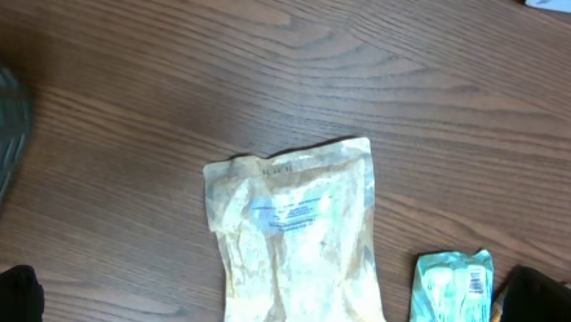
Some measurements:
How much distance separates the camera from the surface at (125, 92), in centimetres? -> 35.1 centimetres
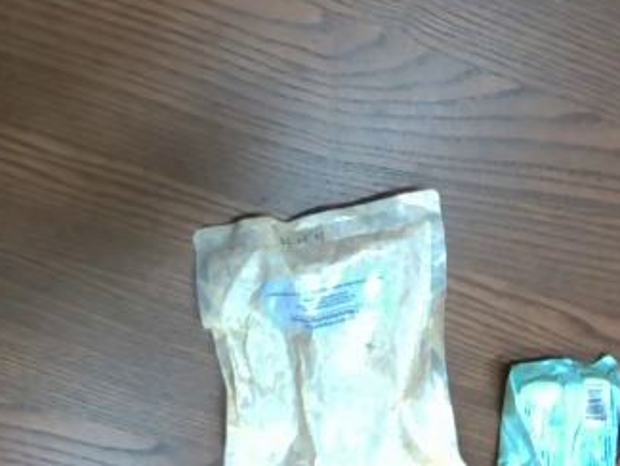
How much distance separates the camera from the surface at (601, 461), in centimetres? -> 40.6 centimetres
